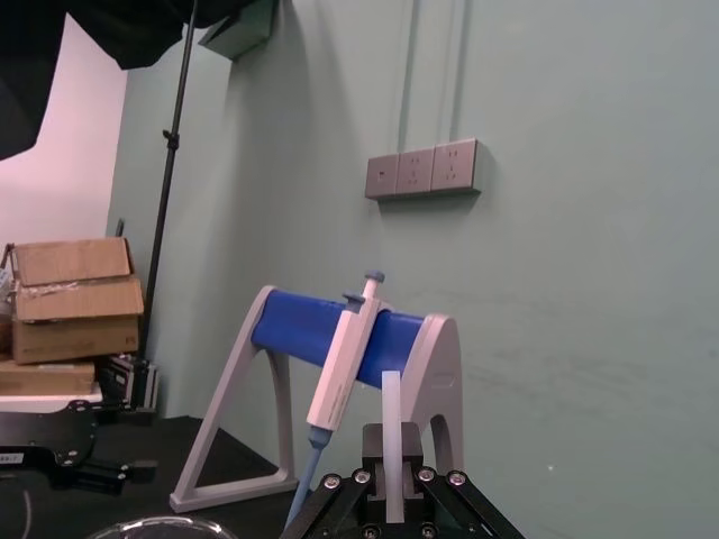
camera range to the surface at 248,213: 135 centimetres
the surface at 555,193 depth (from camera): 70 centimetres
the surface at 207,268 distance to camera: 150 centimetres
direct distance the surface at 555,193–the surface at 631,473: 41 centimetres
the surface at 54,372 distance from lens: 155 centimetres
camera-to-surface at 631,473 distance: 58 centimetres
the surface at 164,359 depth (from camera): 166 centimetres
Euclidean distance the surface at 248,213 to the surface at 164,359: 72 centimetres
